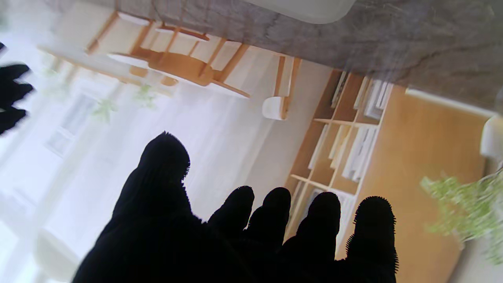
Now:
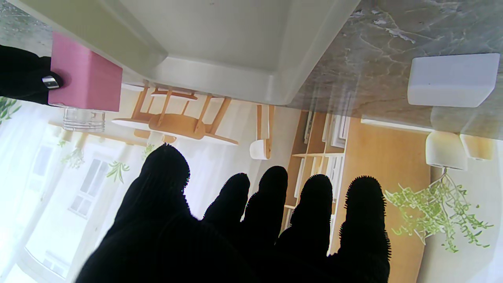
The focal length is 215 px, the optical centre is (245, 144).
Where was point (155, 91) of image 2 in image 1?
[161, 26]
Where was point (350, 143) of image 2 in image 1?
[388, 115]
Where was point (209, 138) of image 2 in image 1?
[216, 86]
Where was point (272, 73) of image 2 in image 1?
out of view
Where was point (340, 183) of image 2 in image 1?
[369, 160]
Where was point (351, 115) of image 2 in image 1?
[395, 80]
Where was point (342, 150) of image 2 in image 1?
[376, 122]
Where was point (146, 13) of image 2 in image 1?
out of view
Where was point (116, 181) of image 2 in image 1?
[101, 121]
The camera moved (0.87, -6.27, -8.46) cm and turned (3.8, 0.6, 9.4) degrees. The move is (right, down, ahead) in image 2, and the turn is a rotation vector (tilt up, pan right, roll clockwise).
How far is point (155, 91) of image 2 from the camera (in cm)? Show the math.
Same point in image 1: (161, 26)
Lens distortion: small
Corrected for the turn = (161, 26) rotated by (-3.8, -0.6, -9.4) degrees = (145, 58)
Disparity in y = 58 - 91 = -33 px
Pixels from centre = 58 - 144 = -86 px
Depth = (focal length * move down - pixels from centre * move ahead) / disparity = (215 * (-6.27) - (-86) * (-8.46)) / (-33) = (-1348.05 - 727.56) / (-33) = -2075.61 / (-33) = 62.9 cm
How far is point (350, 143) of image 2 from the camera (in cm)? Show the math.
Same point in image 1: (388, 115)
Lens distortion: small
Corrected for the turn = (388, 115) rotated by (-3.8, -0.6, -9.4) degrees = (378, 107)
Disparity in y = 107 - 143 = -36 px
Pixels from centre = 107 - 144 = -37 px
Depth = (focal length * move down - pixels from centre * move ahead) / disparity = (215 * (-6.27) - (-37) * (-8.46)) / (-36) = (-1348.05 - 313.02) / (-36) = -1661.07 / (-36) = 46.1 cm
